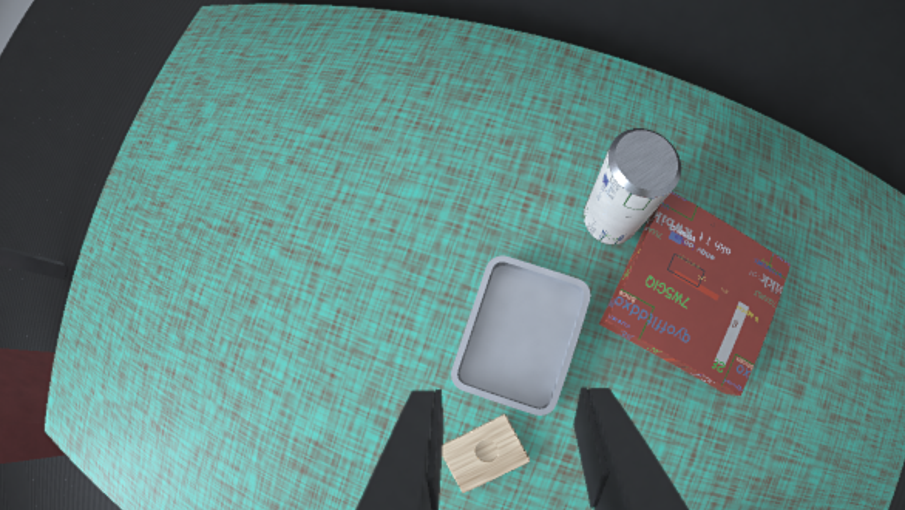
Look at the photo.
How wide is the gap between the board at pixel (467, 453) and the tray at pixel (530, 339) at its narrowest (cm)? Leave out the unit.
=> 1
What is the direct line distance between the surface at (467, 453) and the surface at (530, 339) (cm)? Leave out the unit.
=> 12
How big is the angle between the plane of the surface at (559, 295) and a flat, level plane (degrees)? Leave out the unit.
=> 0
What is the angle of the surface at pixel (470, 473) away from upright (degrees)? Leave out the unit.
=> 90
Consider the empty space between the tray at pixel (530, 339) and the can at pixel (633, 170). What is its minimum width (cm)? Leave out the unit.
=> 5
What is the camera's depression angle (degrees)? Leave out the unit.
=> 74
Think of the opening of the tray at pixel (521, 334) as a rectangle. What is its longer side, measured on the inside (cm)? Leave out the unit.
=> 11
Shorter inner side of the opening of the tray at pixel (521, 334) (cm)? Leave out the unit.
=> 8
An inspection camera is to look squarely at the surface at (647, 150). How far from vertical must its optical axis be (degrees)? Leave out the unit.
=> 0
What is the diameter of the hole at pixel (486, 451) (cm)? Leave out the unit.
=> 2
